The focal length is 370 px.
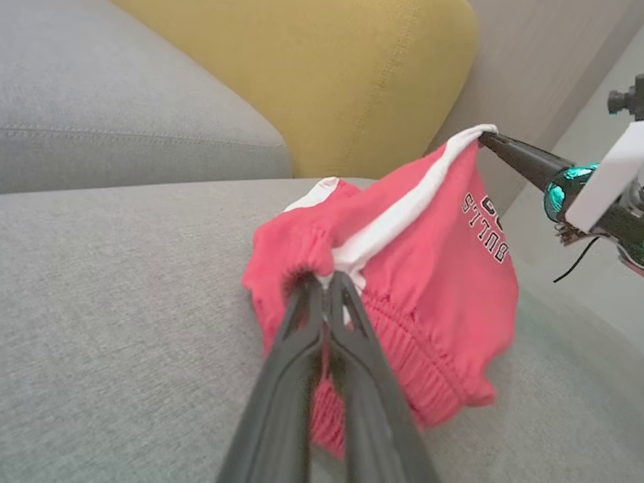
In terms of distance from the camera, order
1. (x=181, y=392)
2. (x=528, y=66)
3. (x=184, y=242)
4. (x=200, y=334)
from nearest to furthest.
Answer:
(x=181, y=392), (x=200, y=334), (x=184, y=242), (x=528, y=66)

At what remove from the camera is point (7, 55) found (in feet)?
1.323

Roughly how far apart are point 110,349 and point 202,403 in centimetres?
4.4

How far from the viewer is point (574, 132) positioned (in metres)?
0.888

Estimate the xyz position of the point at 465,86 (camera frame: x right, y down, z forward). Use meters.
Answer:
(0.306, -0.330, 0.794)

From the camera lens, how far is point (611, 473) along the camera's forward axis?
0.226 m

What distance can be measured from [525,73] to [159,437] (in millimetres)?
850

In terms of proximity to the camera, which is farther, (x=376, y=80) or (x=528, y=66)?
(x=528, y=66)

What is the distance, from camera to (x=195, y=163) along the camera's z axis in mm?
514

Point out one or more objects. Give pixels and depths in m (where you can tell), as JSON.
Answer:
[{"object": "grey seat", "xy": [25, 328], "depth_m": 0.142}, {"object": "red garment", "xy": [427, 266]}]

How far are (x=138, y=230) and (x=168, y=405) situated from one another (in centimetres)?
12.5

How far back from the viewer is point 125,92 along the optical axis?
476 mm

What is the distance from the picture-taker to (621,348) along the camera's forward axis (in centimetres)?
44.1

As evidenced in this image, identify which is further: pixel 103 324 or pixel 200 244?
pixel 200 244

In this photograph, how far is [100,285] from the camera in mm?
177

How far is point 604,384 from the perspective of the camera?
1.100ft

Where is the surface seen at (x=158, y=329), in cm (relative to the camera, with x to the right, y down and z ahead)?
(-7.4, 4.0, 16.7)

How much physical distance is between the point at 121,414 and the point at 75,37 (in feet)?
2.018
